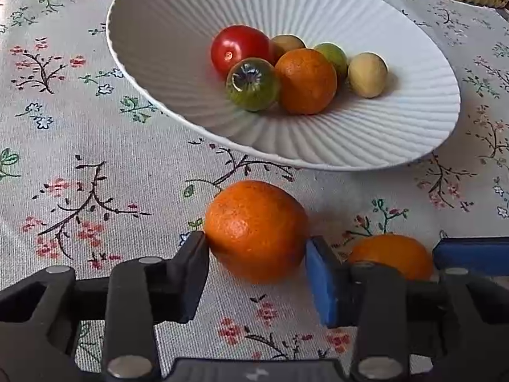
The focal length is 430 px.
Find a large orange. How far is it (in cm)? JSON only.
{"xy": [255, 228], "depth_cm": 14.5}
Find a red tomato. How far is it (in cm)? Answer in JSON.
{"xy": [235, 44], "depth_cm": 23.0}
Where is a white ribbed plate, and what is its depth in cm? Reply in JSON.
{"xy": [169, 13], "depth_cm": 25.2}
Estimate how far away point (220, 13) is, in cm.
27.8
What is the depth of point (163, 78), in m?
0.21
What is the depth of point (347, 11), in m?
0.30
